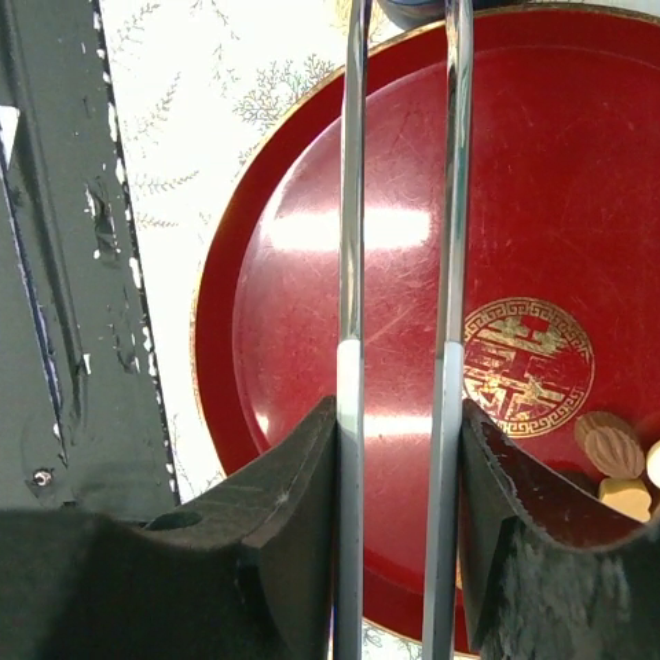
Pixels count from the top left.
With a tolerance of 4 centimeters, is the gripper pointed at the red plate at (622,109)? Write 1 for yes and 0 for no. 0
What forward advance puts the fingertips level with the red plate at (622,109), in cm? A rough figure will do. Answer in a sentence. The axial distance from the jaws to the red plate at (622,109) is 15 centimeters.
